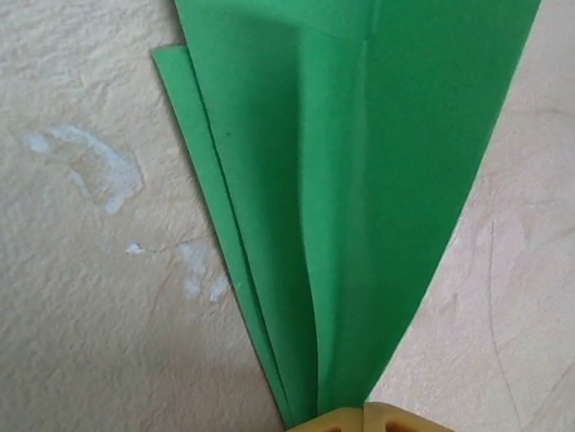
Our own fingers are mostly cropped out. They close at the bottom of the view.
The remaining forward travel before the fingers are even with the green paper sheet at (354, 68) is 38 millimetres.
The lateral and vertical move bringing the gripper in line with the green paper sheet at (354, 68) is 1 millimetre to the left and 61 millimetres up.
